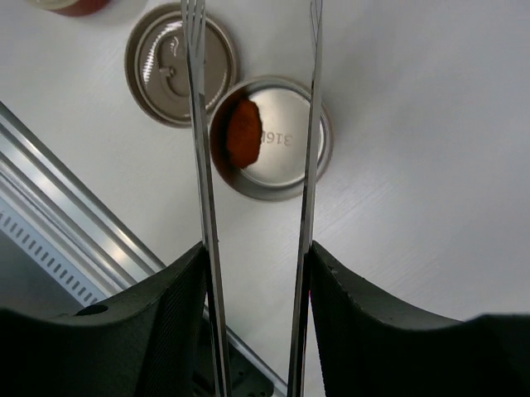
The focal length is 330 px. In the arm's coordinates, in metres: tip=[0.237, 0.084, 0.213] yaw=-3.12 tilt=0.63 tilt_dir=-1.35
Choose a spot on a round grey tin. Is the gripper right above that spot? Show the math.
Round grey tin: at (275, 178)
Going straight down, the gripper lands at: (286, 172)
Gap right in the image: about -0.011 m
Gap up in the image: about -0.007 m
Image right, in the arm's axes = (cos(yaw), sin(yaw)) = (cos(-3.12), sin(-3.12)) = (-1.000, -0.022)
Image up, in the arm's axes = (-sin(yaw), cos(yaw)) = (0.022, -1.000)
Move = gap right * image right + gap up * image up = -0.011 * (-1.000, -0.022) + (-0.007) * (0.022, -1.000) = (0.011, 0.007) m
Goal = tip + move = (0.237, 0.084) + (0.011, 0.007) = (0.248, 0.091) m
Length of the move = sqrt(0.011^2 + 0.007^2) = 0.013 m
Lined up (within 0.02 m)? 0.013 < 0.02, so yes
